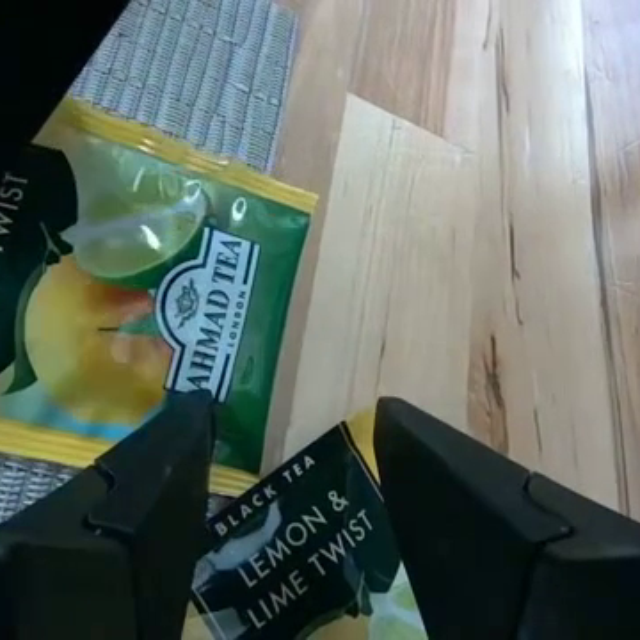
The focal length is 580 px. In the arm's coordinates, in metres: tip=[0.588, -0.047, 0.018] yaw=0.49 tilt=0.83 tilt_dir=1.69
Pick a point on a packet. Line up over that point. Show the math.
Packet: at (75, 285)
Going straight down, the gripper lands at: (304, 426)
Offset right in the image ≈ -0.045 m
Offset up in the image ≈ 0.017 m
Image right, in the arm's axes = (cos(yaw), sin(yaw)) = (cos(0.49), sin(0.49)) = (0.882, 0.471)
Image up, in the arm's axes = (-sin(yaw), cos(yaw)) = (-0.471, 0.882)
Move = offset right × image right + offset up × image up = -0.045 × (0.882, 0.471) + 0.017 × (-0.471, 0.882) = (-0.048, -0.006) m
Target = tip + move = (0.588, -0.047) + (-0.048, -0.006) = (0.540, -0.053) m
Length of the move = √((-0.048)² + (-0.006)²) = 0.048 m
Lined up before moving (within 0.02 m)? 0.048 ≥ 0.02, so no
